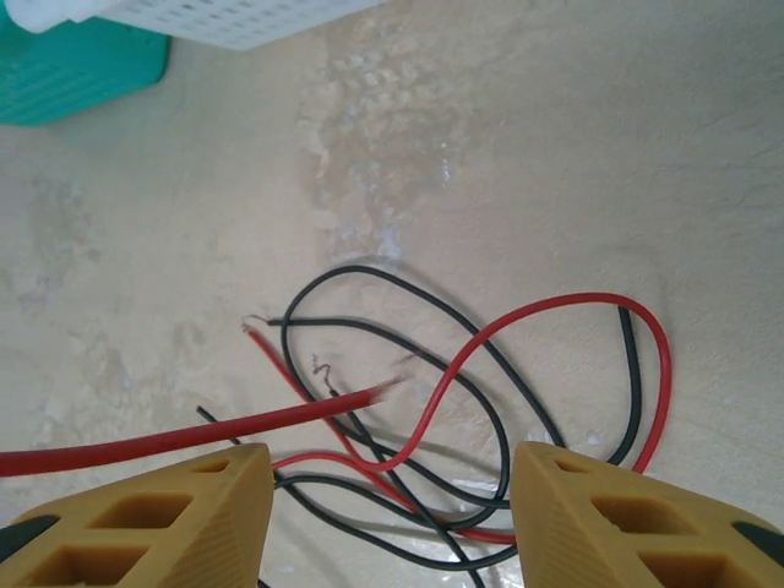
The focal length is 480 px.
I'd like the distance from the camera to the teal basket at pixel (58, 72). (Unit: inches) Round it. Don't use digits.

Eleven inches.

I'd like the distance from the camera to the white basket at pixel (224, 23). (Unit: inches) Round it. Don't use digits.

Nine inches.

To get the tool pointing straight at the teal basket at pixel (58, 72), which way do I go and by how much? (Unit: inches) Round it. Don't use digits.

Left eight inches and up two inches.

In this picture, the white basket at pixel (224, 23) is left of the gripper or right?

Left.

